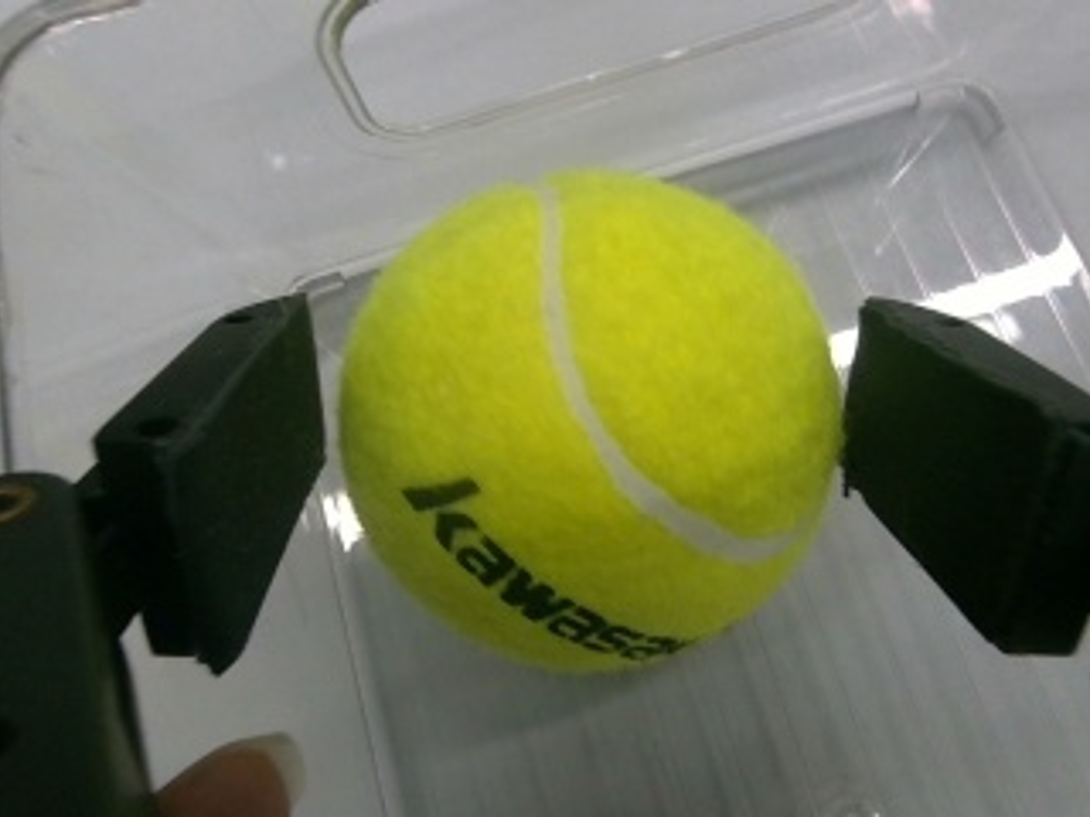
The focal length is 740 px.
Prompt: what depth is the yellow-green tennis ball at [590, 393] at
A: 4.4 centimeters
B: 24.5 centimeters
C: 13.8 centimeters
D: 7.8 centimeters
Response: D

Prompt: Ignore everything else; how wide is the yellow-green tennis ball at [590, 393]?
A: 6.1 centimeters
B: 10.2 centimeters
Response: A

